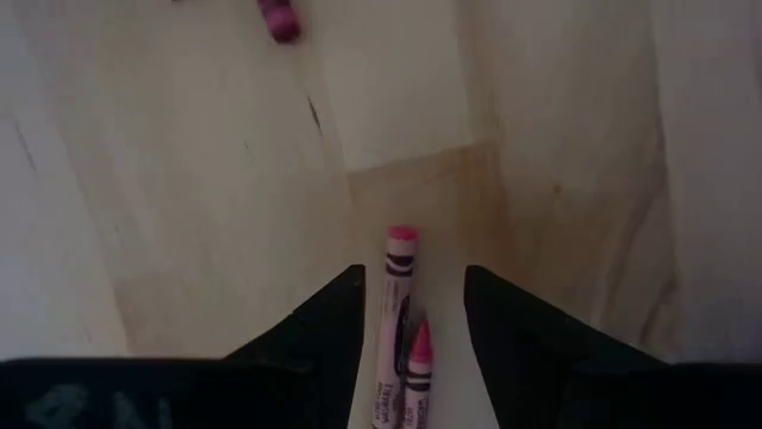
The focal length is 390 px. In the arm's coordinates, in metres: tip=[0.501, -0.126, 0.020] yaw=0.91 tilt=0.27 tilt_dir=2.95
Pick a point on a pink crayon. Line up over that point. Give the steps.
Pink crayon: pixel (403, 236)
Going straight down, the gripper lands at: (421, 273)
Error right in the image: about -0.006 m
Error up in the image: about 0.013 m
Image right, in the arm's axes = (cos(yaw), sin(yaw)) = (cos(0.91), sin(0.91)) = (0.614, 0.790)
Image up, in the arm's axes = (-sin(yaw), cos(yaw)) = (-0.790, 0.614)
Move = error right * image right + error up * image up = -0.006 * (0.614, 0.790) + 0.013 * (-0.790, 0.614) = (-0.014, 0.003) m
Target = tip + move = (0.501, -0.126) + (-0.014, 0.003) = (0.487, -0.123) m
Length of the move = sqrt((-0.014)^2 + 0.003^2) = 0.014 m
Lined up already (within 0.02 m)? 0.014 < 0.02, so yes
